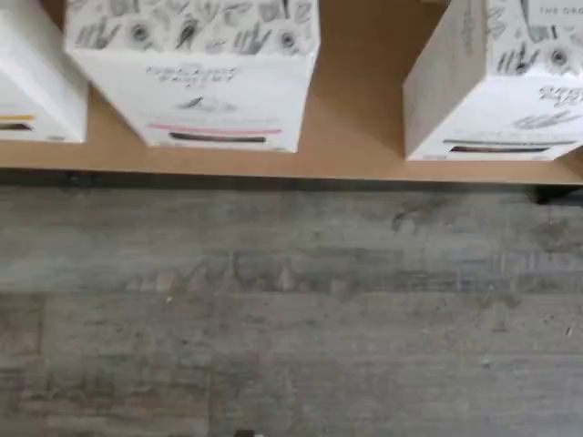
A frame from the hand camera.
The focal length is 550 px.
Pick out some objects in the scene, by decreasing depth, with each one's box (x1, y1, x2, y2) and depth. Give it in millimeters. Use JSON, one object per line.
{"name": "white printed box", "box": [0, 0, 87, 142], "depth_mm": 357}
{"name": "white printed box", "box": [66, 0, 320, 152], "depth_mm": 286}
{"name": "white printed box", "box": [404, 0, 583, 160], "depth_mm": 280}

